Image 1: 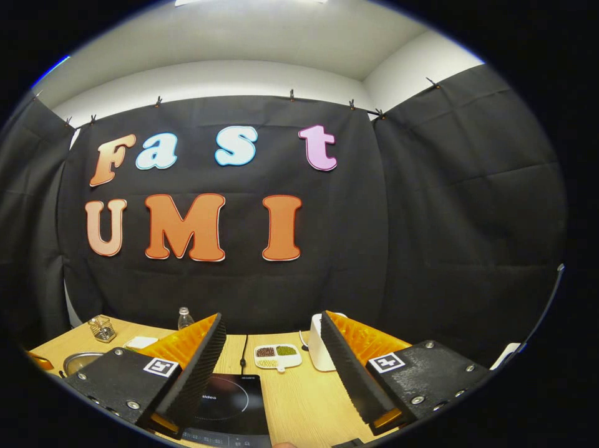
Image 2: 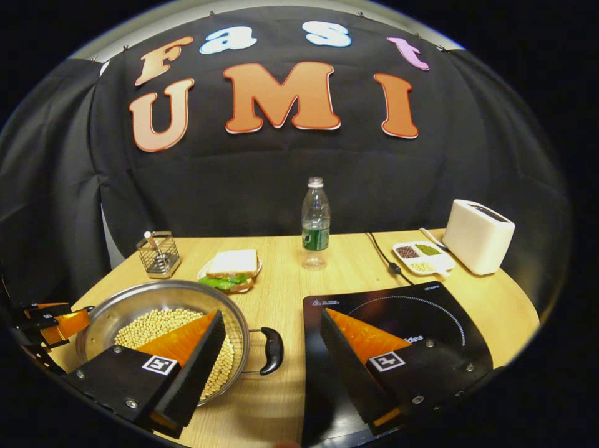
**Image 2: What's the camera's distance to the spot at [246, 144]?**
The distance between the camera and the spot at [246, 144] comes out to 57 cm.

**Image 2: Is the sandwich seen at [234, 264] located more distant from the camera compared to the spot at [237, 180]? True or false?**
false

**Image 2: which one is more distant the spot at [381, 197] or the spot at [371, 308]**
Given the spot at [381, 197] and the spot at [371, 308], the farther one from the lens is the spot at [381, 197].

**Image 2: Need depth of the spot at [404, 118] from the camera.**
Measured from the camera, the spot at [404, 118] is 54 cm away.

